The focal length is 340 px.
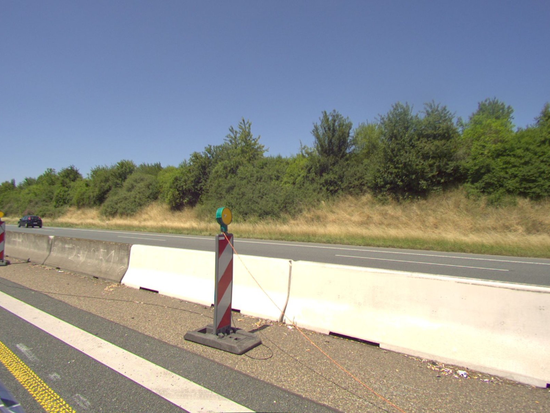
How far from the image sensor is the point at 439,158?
27.8 meters

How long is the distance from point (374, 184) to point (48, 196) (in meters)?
66.2

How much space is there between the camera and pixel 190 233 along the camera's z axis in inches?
1227

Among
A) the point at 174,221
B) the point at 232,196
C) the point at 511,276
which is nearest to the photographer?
the point at 511,276

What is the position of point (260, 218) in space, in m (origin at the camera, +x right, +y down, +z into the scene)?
(-1.35, 1.08, 31.16)

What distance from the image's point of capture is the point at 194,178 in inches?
1600

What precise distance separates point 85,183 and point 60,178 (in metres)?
9.97

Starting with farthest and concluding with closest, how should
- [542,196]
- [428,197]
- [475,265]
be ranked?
[428,197]
[542,196]
[475,265]

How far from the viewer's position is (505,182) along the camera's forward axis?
23.6 metres

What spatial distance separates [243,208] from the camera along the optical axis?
107 feet

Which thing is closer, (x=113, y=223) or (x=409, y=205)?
(x=409, y=205)

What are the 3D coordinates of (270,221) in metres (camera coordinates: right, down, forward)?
(-0.44, 1.30, 30.18)

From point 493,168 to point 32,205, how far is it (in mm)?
77667

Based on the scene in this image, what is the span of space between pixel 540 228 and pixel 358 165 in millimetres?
16720

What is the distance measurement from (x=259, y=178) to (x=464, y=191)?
58.7 feet

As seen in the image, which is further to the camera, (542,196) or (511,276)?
(542,196)

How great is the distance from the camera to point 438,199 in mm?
25910

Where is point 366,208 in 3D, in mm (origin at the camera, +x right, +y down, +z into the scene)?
(7347, 111, 28086)

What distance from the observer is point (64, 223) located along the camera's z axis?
47821 millimetres

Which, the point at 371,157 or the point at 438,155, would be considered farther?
the point at 371,157

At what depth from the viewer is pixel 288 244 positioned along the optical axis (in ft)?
71.3

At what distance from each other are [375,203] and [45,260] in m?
23.9

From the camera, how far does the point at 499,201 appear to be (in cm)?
2320
